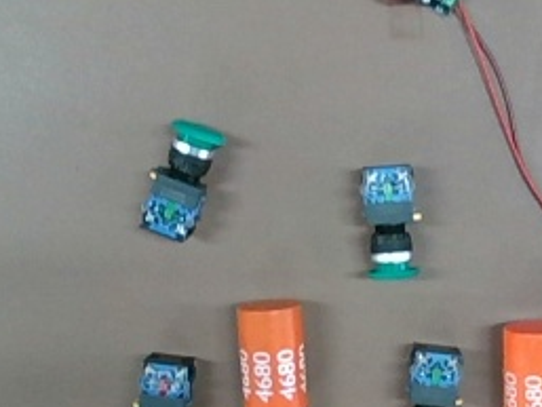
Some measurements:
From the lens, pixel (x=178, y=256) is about 60.0 centimeters away.
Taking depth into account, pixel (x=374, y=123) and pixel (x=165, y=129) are 14.7 centimeters apart.
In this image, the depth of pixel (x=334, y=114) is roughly 57.8 centimeters.
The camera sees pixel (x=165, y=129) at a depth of 59.2 centimeters.
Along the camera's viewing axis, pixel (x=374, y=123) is 57.6 centimeters out.
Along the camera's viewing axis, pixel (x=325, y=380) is 59.6 centimeters out.
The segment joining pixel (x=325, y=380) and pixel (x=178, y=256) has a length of 14.2 centimeters.
